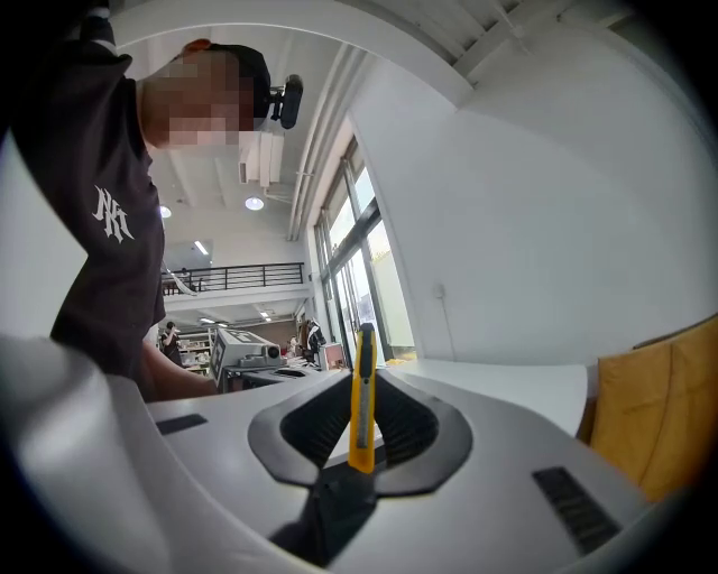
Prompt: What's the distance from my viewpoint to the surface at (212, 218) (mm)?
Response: Depth: 5623 mm.

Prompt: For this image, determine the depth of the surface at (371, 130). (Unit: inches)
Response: Roughly 72.9 in from the viewpoint.

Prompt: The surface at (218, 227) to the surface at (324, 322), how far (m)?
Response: Around 6.181 m.

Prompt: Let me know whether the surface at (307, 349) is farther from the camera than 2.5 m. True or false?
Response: True.

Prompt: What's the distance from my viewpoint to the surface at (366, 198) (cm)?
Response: Estimated at 295.6 cm.

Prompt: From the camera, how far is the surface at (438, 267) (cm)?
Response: I'd say 129.5 cm.

